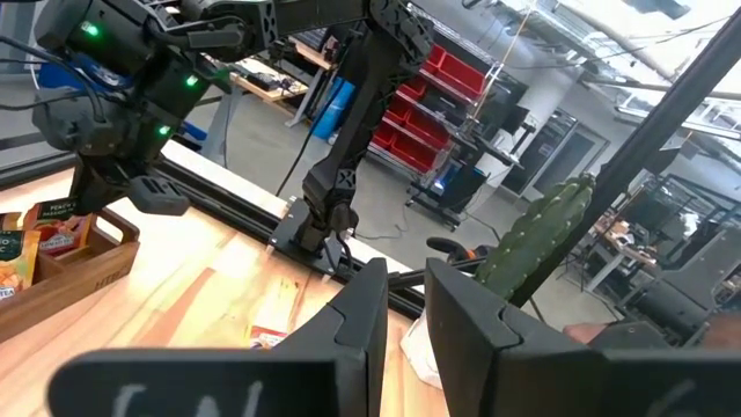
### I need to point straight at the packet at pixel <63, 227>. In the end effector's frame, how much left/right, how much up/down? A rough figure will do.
To center the packet at pixel <63, 227> on the tool axis, the gripper moves 34 centimetres to the left and 9 centimetres down.

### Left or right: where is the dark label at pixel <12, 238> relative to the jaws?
Left!

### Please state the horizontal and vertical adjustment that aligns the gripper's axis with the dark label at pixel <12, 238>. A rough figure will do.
The gripper should go 34 centimetres to the left and 8 centimetres down.

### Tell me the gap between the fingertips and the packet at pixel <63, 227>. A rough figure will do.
My estimate: 44 centimetres.

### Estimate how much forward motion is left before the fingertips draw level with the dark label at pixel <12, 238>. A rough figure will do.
Approximately 21 centimetres.

